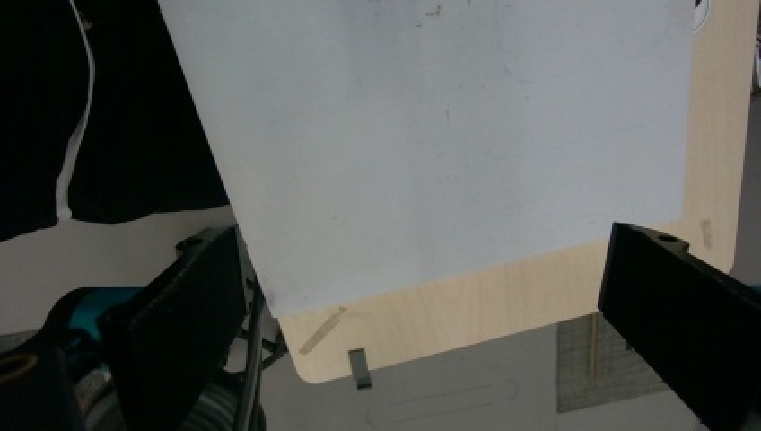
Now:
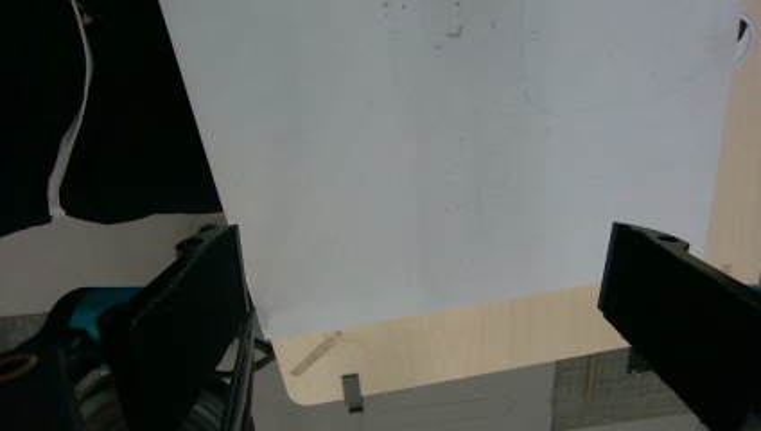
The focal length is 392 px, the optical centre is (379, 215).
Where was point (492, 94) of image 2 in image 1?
[473, 67]
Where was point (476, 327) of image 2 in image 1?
[474, 295]
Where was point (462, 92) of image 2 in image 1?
[444, 67]
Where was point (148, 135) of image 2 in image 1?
[148, 131]
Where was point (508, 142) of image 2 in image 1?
[491, 112]
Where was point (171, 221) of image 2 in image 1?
[170, 227]
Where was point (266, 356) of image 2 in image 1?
[272, 354]
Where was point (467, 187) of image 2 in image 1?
[455, 158]
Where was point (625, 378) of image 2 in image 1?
[625, 354]
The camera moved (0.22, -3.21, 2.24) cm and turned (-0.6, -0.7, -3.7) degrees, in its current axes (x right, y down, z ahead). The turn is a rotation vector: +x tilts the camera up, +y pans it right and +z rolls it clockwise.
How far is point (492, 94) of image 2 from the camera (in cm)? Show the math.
Match in image 1: (473, 67)
Lens distortion: small
Without the rotation = (473, 67) rotated by (0.6, 0.7, 3.7) degrees = (488, 68)
Shift in y = 68 - 94 = -26 px
Pixels from centre = 68 - 215 = -147 px
Depth = (focal length * move down - pixels from centre * move ahead) / shift = (392 * (-3.21) - (-147) * 2.24) / (-26) = (-1258.32 - (-329.28)) / (-26) = -929.04 / (-26) = 35.7 cm
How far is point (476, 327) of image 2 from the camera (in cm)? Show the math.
Match in image 1: (474, 295)
Lens distortion: small
Without the rotation = (474, 295) rotated by (0.6, 0.7, 3.7) degrees = (474, 297)
Shift in y = 297 - 327 = -30 px
Pixels from centre = 297 - 215 = 82 px
Depth = (focal length * move down - pixels from centre * move ahead) / shift = (392 * (-3.21) - 82 * 2.24) / (-30) = (-1258.32 - 183.68) / (-30) = -1442 / (-30) = 48.1 cm
